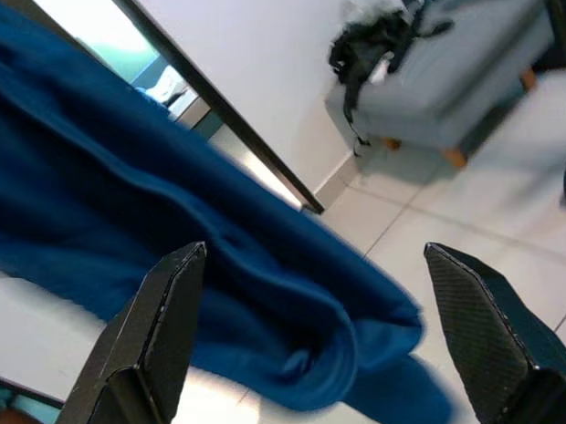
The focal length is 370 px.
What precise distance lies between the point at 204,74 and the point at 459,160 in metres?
0.779

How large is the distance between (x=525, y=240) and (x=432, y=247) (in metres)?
0.900

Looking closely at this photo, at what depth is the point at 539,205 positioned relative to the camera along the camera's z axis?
2.819 ft

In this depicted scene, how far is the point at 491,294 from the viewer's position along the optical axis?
0.080m

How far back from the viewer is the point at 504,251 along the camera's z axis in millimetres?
858

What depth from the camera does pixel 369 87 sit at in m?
0.986

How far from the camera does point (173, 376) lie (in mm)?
82

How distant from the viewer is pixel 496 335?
0.076 metres

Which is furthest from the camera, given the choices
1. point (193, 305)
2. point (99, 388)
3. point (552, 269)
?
point (552, 269)

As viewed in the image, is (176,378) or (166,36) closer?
(176,378)

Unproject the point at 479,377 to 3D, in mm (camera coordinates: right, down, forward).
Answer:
(44, 38, 83)

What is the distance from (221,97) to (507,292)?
1121 millimetres

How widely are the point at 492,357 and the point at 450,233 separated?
3.090 feet

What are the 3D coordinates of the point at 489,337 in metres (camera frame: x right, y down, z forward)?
(0.044, 0.027, 0.079)

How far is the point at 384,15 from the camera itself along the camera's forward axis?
1.055 meters

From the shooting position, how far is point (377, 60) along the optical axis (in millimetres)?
1003

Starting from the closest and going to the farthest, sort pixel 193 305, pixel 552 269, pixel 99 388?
1. pixel 99 388
2. pixel 193 305
3. pixel 552 269

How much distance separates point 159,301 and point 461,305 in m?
0.072

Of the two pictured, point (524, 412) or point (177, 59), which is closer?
point (524, 412)

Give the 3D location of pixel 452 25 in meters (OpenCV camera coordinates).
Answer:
(0.427, -0.470, 0.913)

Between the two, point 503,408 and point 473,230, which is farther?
point 473,230

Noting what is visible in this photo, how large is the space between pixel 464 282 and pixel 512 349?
0.069 feet

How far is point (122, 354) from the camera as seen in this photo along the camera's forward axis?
0.071 m
